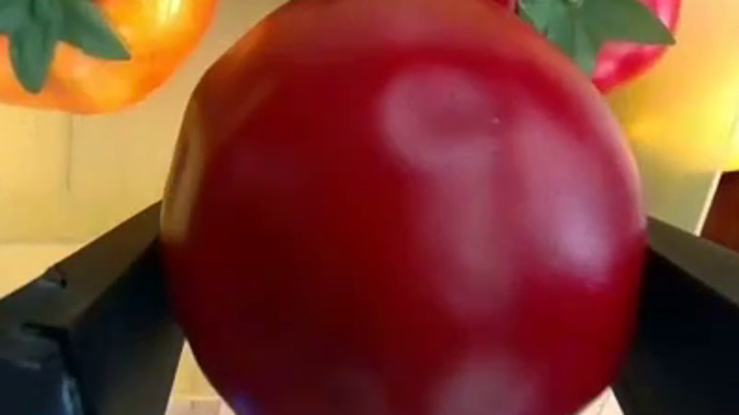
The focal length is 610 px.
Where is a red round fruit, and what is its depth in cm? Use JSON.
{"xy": [404, 222], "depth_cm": 6.6}
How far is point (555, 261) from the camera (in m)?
0.067
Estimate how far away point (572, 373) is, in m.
0.070
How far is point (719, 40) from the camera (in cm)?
19.9
